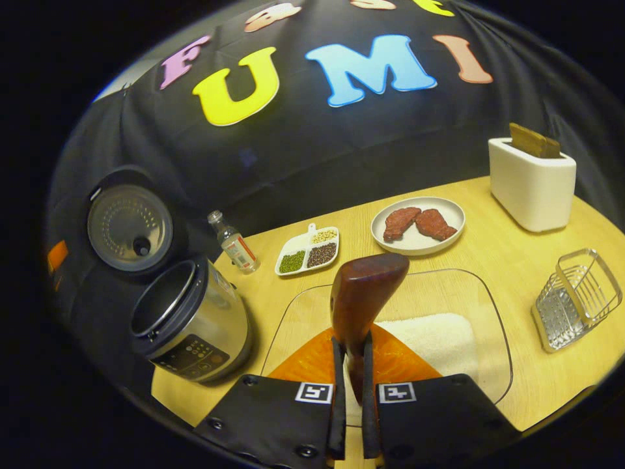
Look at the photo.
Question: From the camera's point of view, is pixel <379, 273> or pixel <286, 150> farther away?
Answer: pixel <286, 150>

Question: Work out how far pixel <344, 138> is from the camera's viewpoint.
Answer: 57.3 centimetres

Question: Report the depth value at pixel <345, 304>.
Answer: 8.4 centimetres

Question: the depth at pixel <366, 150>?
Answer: 58.4 centimetres

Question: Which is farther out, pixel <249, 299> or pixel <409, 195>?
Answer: pixel <409, 195>

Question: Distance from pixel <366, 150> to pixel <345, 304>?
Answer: 61.6 centimetres

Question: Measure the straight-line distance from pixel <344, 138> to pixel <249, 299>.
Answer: 56.5 centimetres

